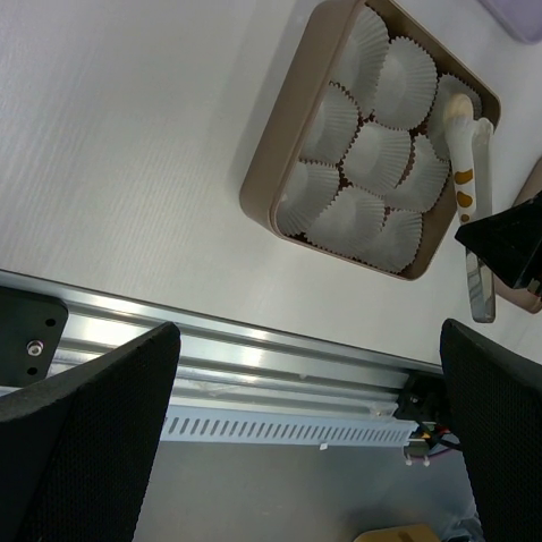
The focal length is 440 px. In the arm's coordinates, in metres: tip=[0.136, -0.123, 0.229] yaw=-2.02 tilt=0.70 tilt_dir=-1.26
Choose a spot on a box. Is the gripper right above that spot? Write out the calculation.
Box: pixel (270, 170)
Spot straight below the gripper: (149, 195)
Error right in the picture ≈ 0.080 m
Error up in the picture ≈ 0.015 m
Picture right, in the arm's axes = (cos(yaw), sin(yaw)) = (cos(-2.02), sin(-2.02)) = (-0.434, -0.901)
Picture up, in the arm's axes = (-sin(yaw), cos(yaw)) = (0.901, -0.434)
Move = error right × picture right + error up × picture up = 0.080 × (-0.434, -0.901) + 0.015 × (0.901, -0.434) = (-0.021, -0.079) m
Target = tip + move = (0.136, -0.123) + (-0.021, -0.079) = (0.115, -0.202) m
Distance to move = √((-0.021)² + (-0.079)²) = 0.082 m
Lined up (within 0.02 m)? 0.082 ≥ 0.02, so no
